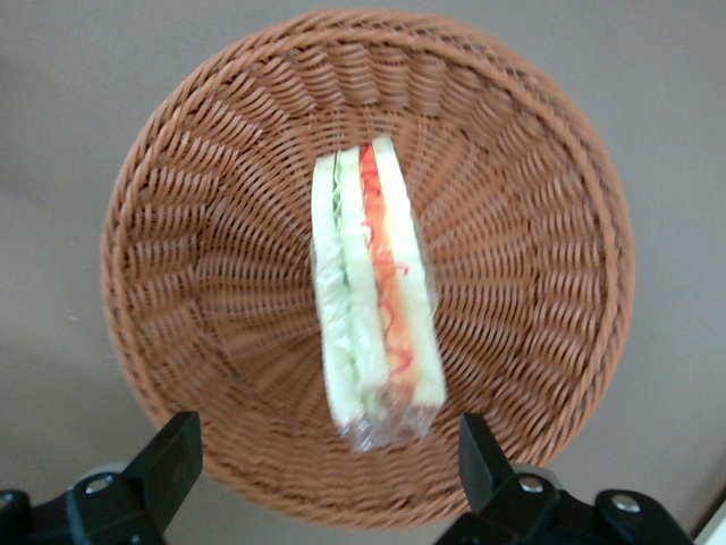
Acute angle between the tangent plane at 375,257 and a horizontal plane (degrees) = 42
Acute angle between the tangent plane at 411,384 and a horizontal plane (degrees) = 25
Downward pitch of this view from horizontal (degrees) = 79
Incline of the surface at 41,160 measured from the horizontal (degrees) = 0
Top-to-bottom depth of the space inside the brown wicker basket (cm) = 4
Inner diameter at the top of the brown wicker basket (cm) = 27
